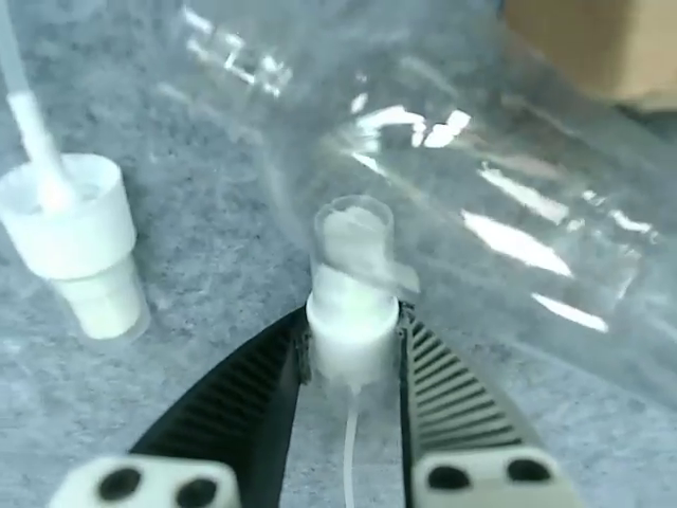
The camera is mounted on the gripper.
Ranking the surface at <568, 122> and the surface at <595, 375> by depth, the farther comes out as the surface at <595, 375>.
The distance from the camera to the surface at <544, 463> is 8 centimeters.
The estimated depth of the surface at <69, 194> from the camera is 9 centimeters.
